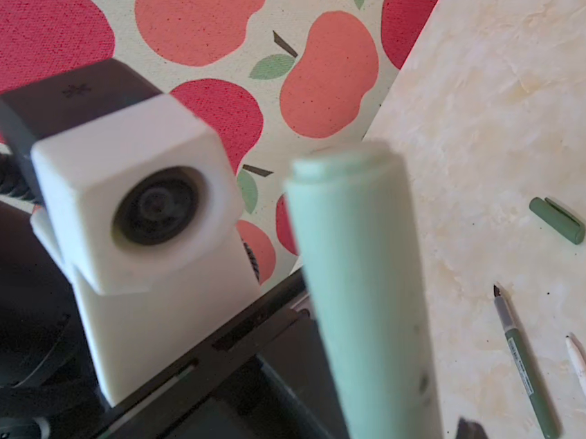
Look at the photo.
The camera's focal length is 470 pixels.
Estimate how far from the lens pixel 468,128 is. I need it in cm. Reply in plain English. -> Looking through the camera, pixel 468,128 is about 49.2 cm away.
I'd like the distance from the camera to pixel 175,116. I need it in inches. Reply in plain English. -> The estimated depth of pixel 175,116 from the camera is 4.4 in.
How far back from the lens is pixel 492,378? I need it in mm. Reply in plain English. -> In camera coordinates, pixel 492,378 has a depth of 364 mm.
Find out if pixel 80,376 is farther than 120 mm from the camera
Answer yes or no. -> yes
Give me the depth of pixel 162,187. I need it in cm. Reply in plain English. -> Pixel 162,187 has a depth from the camera of 10.8 cm.
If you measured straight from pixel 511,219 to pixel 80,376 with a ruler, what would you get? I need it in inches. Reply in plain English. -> The direct distance between pixel 511,219 and pixel 80,376 works out to 13.3 in.
